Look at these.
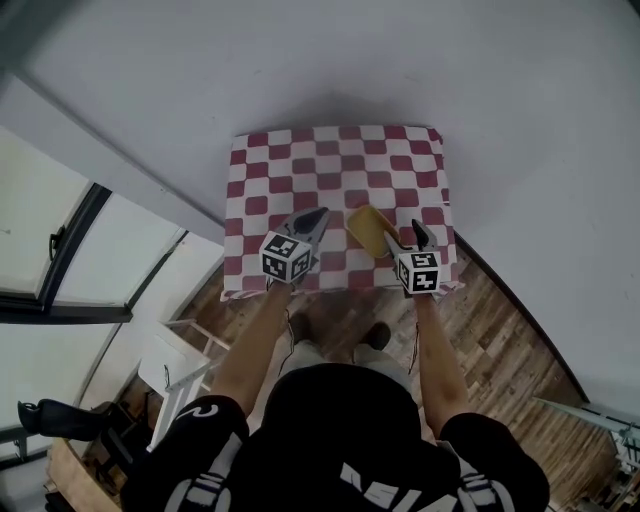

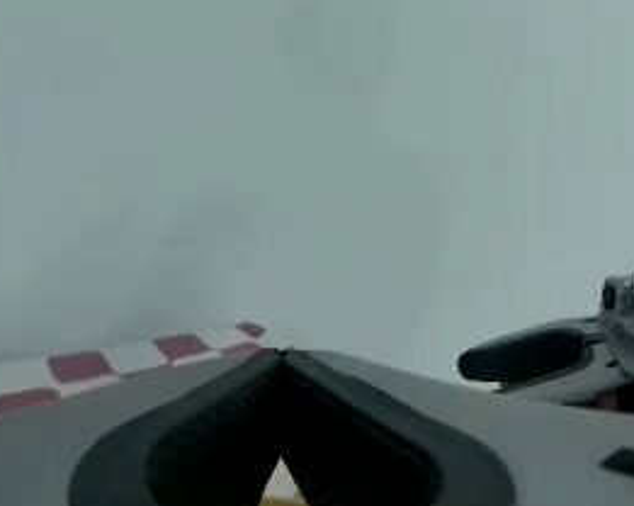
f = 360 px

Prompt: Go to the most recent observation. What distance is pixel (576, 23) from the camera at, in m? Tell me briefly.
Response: Around 0.732 m.

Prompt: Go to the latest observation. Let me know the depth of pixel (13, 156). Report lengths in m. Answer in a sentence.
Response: It's about 0.628 m away.

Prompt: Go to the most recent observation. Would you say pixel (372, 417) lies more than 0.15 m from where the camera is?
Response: No

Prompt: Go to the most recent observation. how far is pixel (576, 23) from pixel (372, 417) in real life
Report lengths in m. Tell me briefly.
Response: Just about 1.112 m.

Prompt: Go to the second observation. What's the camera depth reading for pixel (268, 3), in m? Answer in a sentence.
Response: The camera is 0.634 m from pixel (268, 3).

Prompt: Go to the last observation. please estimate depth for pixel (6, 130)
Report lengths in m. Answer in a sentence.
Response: I'd say 0.605 m.

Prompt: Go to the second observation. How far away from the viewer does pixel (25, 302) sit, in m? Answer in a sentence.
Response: That's 0.713 m.

